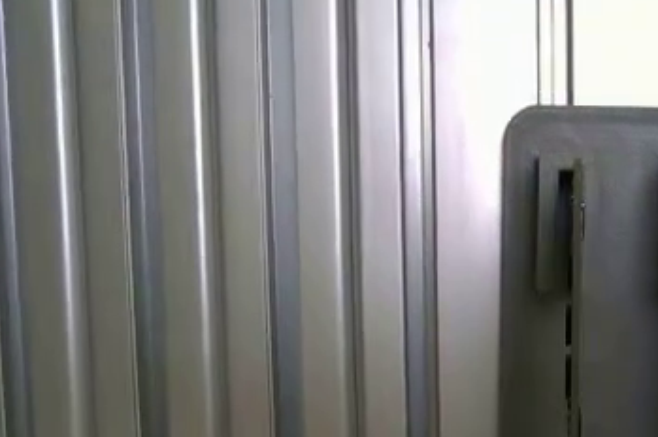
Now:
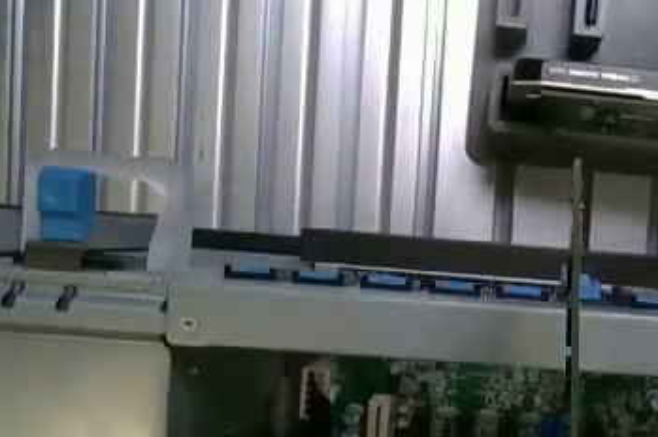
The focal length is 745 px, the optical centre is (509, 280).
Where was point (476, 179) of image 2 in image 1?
out of view
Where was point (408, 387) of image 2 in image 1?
out of view
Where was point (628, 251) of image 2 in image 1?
out of view
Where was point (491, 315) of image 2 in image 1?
out of view
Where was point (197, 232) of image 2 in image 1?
out of view
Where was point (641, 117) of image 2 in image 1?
out of view
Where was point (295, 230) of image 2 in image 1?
out of view
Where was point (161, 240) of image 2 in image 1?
out of view
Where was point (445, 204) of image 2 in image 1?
out of view
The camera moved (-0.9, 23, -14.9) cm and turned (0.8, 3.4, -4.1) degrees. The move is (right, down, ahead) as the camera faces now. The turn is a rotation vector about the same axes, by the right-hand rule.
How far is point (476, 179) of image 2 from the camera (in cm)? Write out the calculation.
Match in image 1: out of view, so can't triangulate
Depth by eye ≈ 36.9 cm
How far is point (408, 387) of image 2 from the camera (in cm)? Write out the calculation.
Match in image 1: out of view, so can't triangulate
Depth by eye ≈ 35.5 cm
